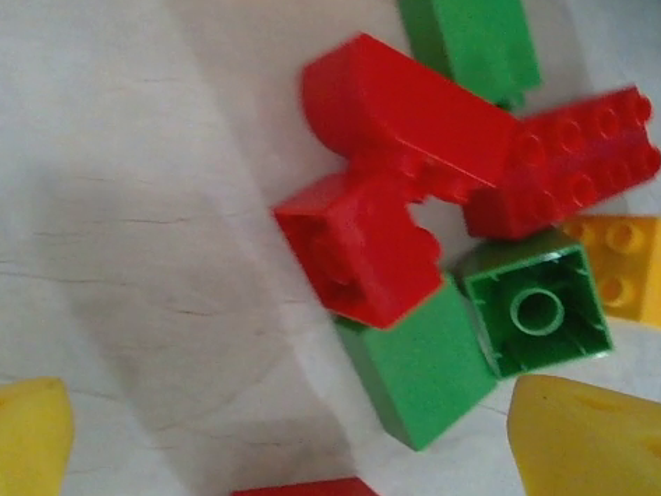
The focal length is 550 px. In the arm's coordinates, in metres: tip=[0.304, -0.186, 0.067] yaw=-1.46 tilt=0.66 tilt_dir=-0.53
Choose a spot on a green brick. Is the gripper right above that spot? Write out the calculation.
Green brick: pixel (422, 368)
Going straight down, the gripper lands at: (207, 350)
Offset right in the image ≈ 0.053 m
Offset up in the image ≈ -0.007 m
Image right, in the arm's axes = (cos(yaw), sin(yaw)) = (cos(-1.46), sin(-1.46)) = (0.111, -0.994)
Image up, in the arm's axes = (-sin(yaw), cos(yaw)) = (0.994, 0.111)
Move = offset right × image right + offset up × image up = 0.053 × (0.111, -0.994) + (-0.007) × (0.994, 0.111) = (-0.001, -0.053) m
Target = tip + move = (0.304, -0.186) + (-0.001, -0.053) = (0.303, -0.239) m
Distance to move = √((-0.001)² + (-0.053)²) = 0.053 m
Lined up (within 0.02 m)? 0.053 ≥ 0.02, so no
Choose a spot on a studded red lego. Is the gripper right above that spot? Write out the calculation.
Studded red lego: pixel (385, 112)
Going straight down, the gripper lands at: (207, 350)
Offset right in the image ≈ 0.030 m
Offset up in the image ≈ 0.056 m
Image right, in the arm's axes = (cos(yaw), sin(yaw)) = (cos(-1.46), sin(-1.46)) = (0.111, -0.994)
Image up, in the arm's axes = (-sin(yaw), cos(yaw)) = (0.994, 0.111)
Move = offset right × image right + offset up × image up = 0.030 × (0.111, -0.994) + 0.056 × (0.994, 0.111) = (0.059, -0.024) m
Target = tip + move = (0.304, -0.186) + (0.059, -0.024) = (0.363, -0.210) m
Distance to move = √(0.059² + (-0.024)²) = 0.064 m
Lined up (within 0.02 m)? 0.064 ≥ 0.02, so no
